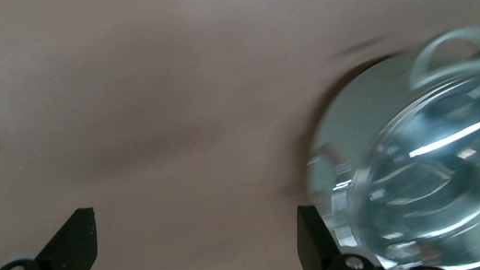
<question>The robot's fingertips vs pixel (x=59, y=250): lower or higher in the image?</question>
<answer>higher</answer>
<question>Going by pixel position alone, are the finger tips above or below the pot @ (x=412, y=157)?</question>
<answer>below</answer>
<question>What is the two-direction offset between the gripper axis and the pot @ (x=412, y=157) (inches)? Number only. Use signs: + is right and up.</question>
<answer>[8.6, -1.7]</answer>
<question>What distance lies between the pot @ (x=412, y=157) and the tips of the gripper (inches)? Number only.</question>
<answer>12.0</answer>
